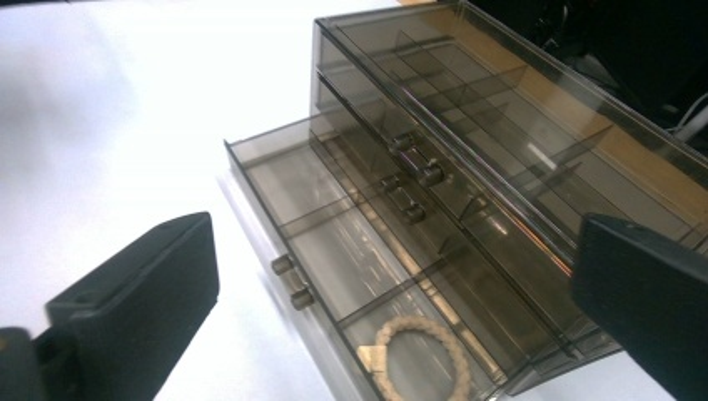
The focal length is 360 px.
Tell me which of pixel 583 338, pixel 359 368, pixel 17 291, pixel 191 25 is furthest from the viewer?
pixel 191 25

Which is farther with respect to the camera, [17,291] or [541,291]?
[17,291]

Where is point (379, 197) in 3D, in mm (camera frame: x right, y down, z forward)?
(17, -1, 236)

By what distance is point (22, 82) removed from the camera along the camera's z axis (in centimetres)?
31.1

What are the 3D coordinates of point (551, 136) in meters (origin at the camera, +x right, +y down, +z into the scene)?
(0.133, -0.043, 0.243)

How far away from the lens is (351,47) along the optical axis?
8.52 inches

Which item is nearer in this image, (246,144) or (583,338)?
(583,338)

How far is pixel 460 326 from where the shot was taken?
0.219m

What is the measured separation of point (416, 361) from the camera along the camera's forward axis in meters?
0.207

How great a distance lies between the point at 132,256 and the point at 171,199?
0.210 m

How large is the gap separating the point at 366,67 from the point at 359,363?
0.159m

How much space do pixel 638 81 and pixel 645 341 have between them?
1759 mm

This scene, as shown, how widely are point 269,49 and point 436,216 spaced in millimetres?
299

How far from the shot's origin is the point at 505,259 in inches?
6.61

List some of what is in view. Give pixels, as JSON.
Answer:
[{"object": "bracelet", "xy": [419, 348]}]

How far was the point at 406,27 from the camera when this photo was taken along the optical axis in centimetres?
25.9

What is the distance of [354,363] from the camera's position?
0.597 feet

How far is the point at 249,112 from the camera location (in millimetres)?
327
